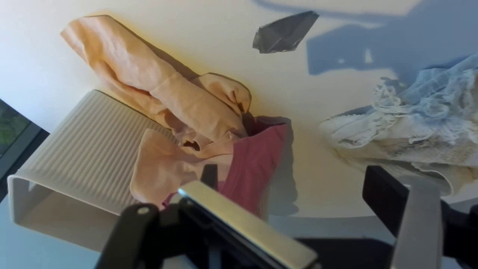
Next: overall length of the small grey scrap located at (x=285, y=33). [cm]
~6.6 cm
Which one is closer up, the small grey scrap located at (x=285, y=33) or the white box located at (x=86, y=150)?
the small grey scrap
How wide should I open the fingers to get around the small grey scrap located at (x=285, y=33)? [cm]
~3.7 cm
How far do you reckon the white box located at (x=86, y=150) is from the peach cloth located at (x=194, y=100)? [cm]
~16.7 cm
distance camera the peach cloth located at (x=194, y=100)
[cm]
~32.8 cm
